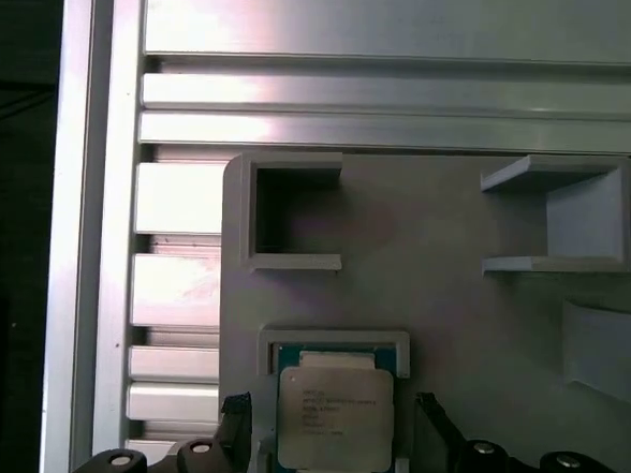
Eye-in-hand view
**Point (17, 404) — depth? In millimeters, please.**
~988 millimeters

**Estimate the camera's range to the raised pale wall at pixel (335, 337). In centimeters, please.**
~16.2 centimeters

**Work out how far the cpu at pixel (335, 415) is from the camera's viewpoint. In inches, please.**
~6.2 inches

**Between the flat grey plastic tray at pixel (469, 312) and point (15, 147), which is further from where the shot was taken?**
Point (15, 147)

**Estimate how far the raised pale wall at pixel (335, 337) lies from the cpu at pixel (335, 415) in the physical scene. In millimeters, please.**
~28 millimeters

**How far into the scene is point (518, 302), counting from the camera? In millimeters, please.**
~176 millimeters

